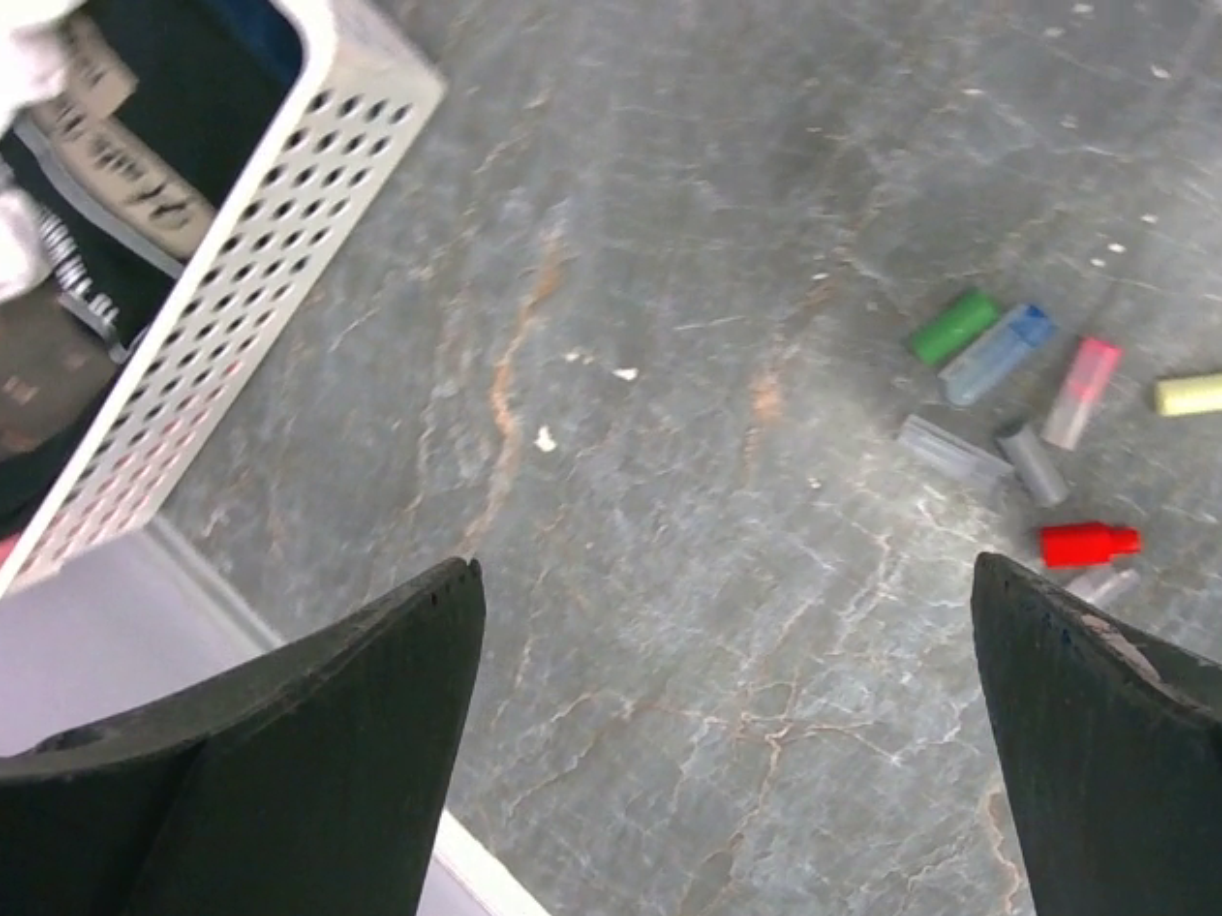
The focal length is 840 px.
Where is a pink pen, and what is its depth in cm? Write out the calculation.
Pixel: (1095, 357)
Opposite edges: (1057, 444), (1104, 342)
Apparent size = √((1104 - 1057)² + (444 - 342)²) = 112 px
Physical size ≈ 3.9 cm
Distance = focal length × physical size / apparent size = 840 × 3.9 / 112 = 29.2 cm
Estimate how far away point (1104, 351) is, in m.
0.291
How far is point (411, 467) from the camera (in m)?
0.369
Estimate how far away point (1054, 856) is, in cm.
11.0
